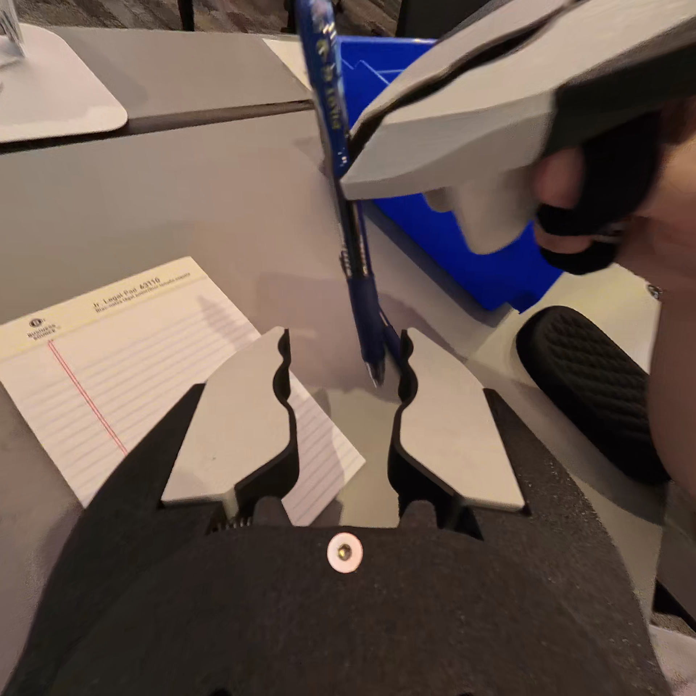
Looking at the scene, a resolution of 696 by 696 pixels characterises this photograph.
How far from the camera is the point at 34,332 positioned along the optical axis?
0.574 feet

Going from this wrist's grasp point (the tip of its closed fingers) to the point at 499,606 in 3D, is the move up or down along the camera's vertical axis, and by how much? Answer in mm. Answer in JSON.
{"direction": "down", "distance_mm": 47}

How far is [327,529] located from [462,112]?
0.099 meters

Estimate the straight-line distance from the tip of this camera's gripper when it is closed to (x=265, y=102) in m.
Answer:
0.383

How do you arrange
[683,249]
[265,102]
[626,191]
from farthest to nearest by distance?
[265,102], [683,249], [626,191]

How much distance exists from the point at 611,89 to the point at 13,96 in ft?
1.349

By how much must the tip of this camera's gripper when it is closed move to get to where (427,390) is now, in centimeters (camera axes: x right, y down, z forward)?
(2.6, 2.1, -5.3)

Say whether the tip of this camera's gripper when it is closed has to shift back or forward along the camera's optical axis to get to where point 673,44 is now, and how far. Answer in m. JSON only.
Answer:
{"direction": "back", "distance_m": 0.086}

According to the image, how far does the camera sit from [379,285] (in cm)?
28.2

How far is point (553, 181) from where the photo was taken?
0.086 meters

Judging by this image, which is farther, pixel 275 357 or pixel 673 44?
pixel 275 357

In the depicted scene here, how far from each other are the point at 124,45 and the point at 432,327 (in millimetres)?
464

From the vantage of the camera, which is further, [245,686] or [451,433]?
[451,433]

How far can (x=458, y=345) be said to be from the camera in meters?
0.279

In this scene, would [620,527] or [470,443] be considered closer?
[470,443]

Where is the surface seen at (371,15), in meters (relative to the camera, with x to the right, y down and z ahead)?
(0.227, -3.234, 2.836)

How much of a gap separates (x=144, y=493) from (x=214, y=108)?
413mm

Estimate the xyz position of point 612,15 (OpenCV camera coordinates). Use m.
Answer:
(0.063, -0.079, 0.069)

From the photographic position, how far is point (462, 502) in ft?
0.202

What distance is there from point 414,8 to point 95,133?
3.310ft

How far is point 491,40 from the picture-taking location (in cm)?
8.9

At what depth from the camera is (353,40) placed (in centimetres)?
27.1

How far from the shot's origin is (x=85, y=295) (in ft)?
0.635

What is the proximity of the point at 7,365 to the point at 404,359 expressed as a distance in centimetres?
21.9

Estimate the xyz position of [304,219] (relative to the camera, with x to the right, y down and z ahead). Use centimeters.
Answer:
(-4.4, -12.8, 29.1)

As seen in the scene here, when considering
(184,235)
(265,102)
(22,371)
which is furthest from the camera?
(265,102)

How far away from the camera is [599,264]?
14.6 cm
